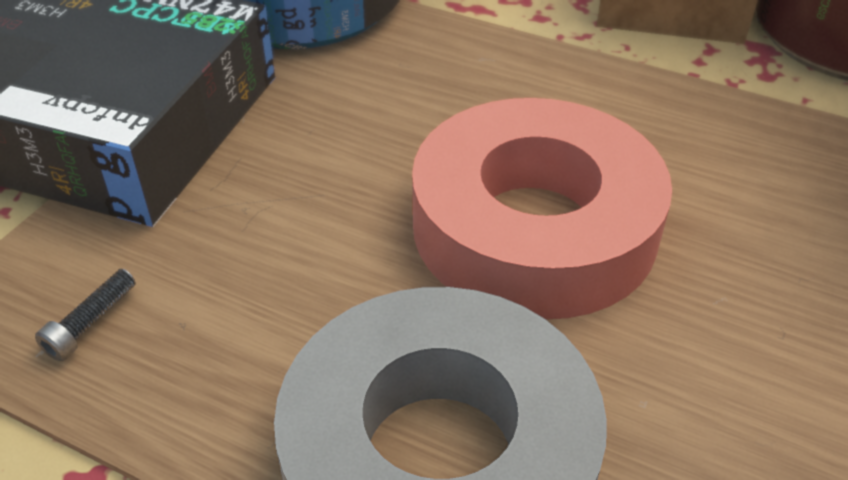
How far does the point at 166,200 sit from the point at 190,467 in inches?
3.35

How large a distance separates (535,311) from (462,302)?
0.027 metres

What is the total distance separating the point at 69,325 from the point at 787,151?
0.210 m

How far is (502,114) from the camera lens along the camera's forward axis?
255mm

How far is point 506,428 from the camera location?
0.198 metres

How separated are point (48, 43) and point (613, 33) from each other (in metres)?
0.190

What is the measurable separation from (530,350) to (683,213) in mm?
84

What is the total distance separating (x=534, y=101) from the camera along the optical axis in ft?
0.850

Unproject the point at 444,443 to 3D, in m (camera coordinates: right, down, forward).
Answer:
(0.005, 0.045, 0.200)

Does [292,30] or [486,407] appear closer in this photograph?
[486,407]

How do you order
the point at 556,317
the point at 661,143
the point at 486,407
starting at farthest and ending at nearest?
the point at 661,143 > the point at 556,317 > the point at 486,407

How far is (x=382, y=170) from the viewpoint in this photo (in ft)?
0.874

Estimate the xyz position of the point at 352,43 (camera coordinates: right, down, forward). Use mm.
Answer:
(-25, -69, 315)

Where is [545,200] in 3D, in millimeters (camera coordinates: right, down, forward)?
(35, -11, 257)

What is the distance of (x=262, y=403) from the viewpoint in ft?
0.681

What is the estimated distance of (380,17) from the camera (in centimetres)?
31.4

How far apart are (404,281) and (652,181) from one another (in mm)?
70

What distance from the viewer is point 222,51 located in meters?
0.261

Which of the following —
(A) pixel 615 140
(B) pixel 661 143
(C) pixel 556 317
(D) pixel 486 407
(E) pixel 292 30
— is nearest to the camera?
(D) pixel 486 407

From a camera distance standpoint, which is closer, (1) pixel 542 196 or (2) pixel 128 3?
(1) pixel 542 196

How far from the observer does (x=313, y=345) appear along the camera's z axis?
0.195m

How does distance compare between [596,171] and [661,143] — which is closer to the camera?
[596,171]

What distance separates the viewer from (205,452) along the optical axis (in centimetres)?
19.8
